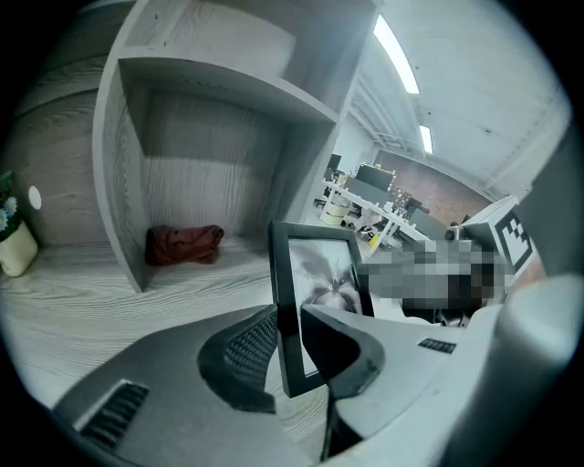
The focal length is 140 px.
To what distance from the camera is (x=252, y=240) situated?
330 millimetres

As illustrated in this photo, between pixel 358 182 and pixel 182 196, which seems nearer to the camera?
pixel 182 196

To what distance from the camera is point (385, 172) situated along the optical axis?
176.0 centimetres

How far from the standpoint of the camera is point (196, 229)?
24.9 cm

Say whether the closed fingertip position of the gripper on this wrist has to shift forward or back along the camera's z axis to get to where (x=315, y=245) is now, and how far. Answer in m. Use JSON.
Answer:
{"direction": "forward", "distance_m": 0.029}

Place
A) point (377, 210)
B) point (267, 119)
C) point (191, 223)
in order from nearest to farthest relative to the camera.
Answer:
point (267, 119) → point (191, 223) → point (377, 210)

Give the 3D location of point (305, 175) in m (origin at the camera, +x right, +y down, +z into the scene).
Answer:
(0.021, -0.094, 0.210)

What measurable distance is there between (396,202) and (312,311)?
7.843ft

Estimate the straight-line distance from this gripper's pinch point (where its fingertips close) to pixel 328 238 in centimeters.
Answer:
6.9

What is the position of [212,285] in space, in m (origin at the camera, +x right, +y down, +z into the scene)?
(-0.129, 0.082, 0.196)

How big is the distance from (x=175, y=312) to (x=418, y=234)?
214.9 cm

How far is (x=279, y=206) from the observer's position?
0.275m

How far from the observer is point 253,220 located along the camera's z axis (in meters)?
0.327

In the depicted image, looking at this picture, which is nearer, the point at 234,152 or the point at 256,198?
the point at 234,152

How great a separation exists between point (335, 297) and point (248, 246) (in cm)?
23.2

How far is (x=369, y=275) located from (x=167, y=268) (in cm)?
30.1

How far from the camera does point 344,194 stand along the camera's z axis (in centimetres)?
229.1

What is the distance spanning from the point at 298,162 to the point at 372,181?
224.1 cm

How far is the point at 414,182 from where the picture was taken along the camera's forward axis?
10.429ft

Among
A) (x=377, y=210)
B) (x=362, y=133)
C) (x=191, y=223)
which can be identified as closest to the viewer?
(x=191, y=223)

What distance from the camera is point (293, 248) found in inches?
5.10

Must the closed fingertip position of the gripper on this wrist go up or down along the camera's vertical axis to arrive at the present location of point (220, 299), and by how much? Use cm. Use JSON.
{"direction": "down", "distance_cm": 4.5}

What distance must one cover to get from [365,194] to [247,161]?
2.223 metres

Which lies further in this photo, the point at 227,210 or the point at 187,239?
the point at 227,210

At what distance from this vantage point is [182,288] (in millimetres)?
170

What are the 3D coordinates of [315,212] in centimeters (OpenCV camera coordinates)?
(54.2, -51.4, 315.8)

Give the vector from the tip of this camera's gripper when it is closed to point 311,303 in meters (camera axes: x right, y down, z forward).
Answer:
(0.010, 0.010, 0.006)
